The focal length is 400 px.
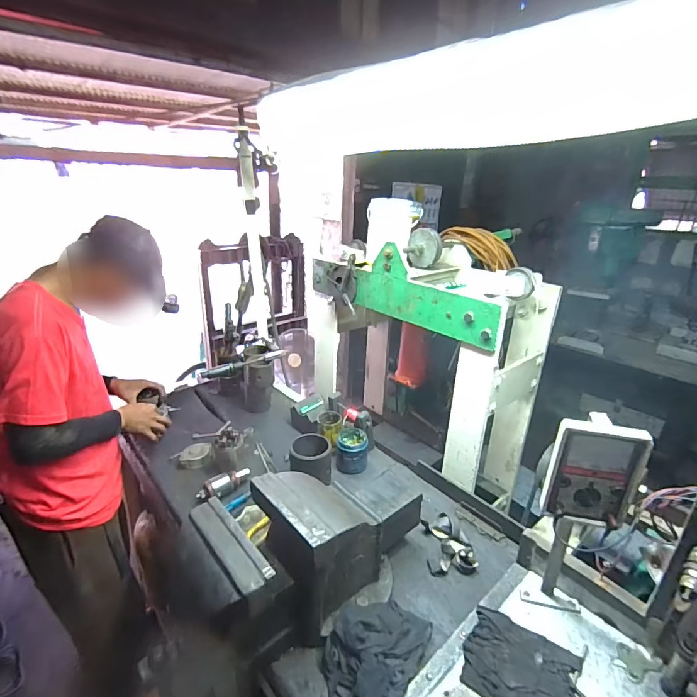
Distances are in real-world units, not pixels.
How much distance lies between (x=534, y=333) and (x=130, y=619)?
146.1 cm

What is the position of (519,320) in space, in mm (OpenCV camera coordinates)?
(541, -88, 1273)

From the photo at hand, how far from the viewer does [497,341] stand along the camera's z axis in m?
1.017

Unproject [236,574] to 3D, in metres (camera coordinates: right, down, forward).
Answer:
(-0.158, 0.320, 0.572)

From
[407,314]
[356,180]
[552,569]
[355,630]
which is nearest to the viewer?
[355,630]

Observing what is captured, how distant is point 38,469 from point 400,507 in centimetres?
87.2

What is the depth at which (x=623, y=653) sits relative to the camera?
72.8 centimetres

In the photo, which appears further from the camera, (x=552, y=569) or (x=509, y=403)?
(x=509, y=403)

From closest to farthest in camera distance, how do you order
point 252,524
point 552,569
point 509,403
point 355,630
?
1. point 355,630
2. point 552,569
3. point 252,524
4. point 509,403

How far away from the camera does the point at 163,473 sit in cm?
120.6

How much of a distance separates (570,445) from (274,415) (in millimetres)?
1045

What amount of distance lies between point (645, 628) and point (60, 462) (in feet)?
4.242

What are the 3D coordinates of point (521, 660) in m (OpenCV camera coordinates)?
(0.300, 0.541, 0.699)

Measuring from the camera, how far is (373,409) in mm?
1956

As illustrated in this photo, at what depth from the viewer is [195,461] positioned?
1.217 m

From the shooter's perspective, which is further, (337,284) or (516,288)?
(337,284)

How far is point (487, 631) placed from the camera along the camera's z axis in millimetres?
745

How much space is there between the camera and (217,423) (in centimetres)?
147.5

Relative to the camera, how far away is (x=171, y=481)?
117.3cm

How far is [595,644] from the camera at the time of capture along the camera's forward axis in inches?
29.01

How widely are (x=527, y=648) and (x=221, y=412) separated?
117.7cm

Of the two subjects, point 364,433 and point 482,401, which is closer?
point 482,401

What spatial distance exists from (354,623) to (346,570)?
84 mm
